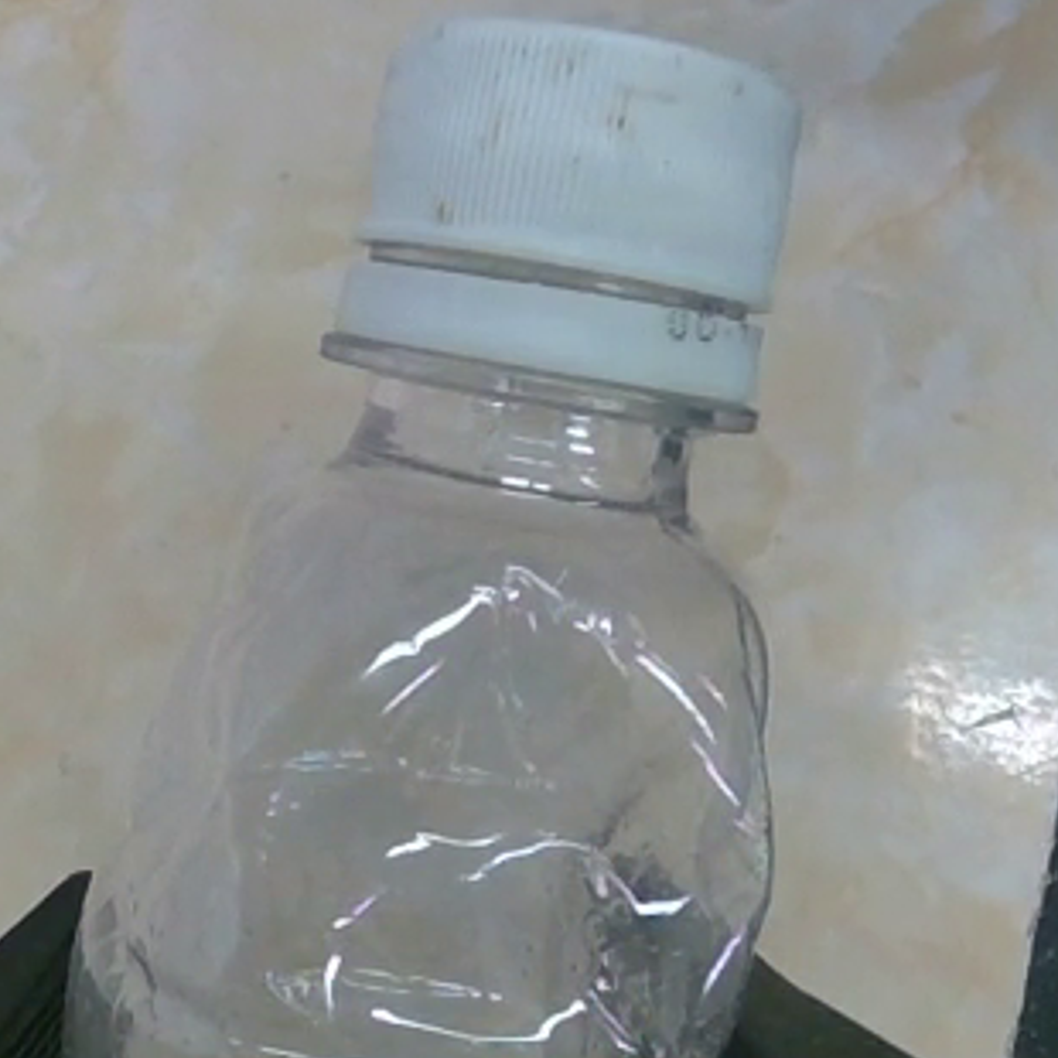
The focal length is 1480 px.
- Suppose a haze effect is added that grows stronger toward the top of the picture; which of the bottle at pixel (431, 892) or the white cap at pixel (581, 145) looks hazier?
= the white cap
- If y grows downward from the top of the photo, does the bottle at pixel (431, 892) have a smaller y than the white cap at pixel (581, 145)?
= no
